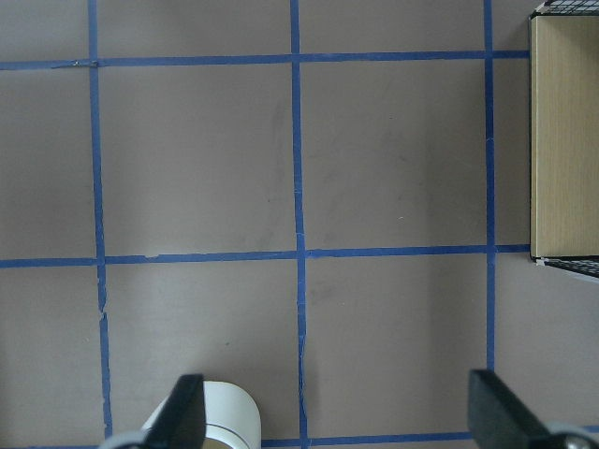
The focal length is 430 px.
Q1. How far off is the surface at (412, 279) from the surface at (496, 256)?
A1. about 10.8cm

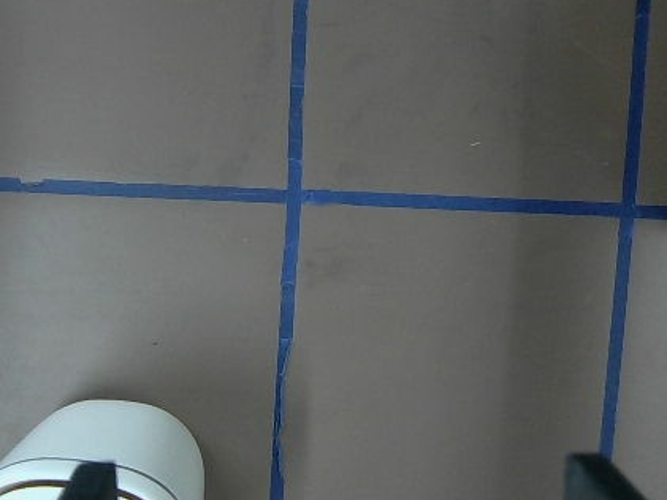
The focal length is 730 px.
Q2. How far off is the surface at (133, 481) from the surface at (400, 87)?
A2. about 30.1cm

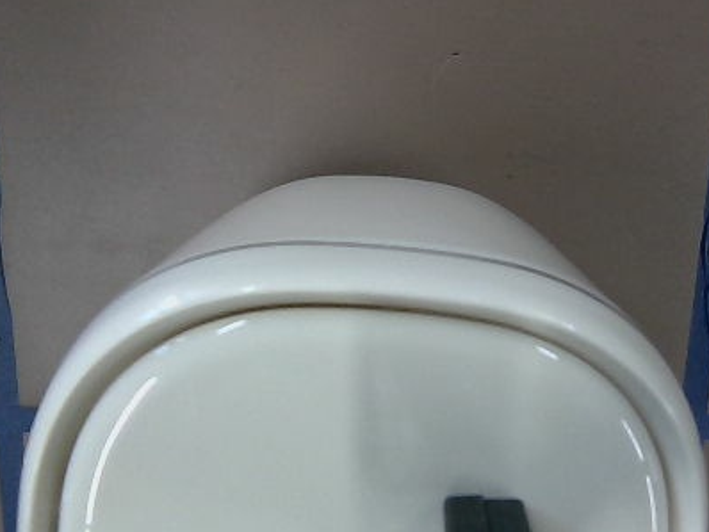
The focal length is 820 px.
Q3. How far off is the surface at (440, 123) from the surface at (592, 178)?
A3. about 5.4cm

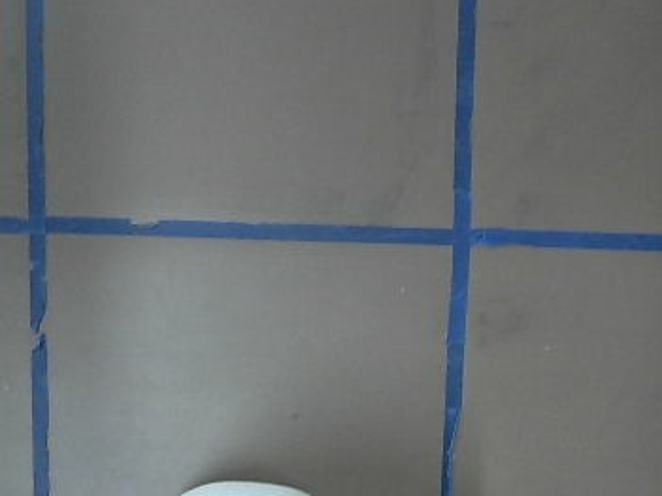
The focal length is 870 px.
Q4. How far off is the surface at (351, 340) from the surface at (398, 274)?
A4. about 4.7cm

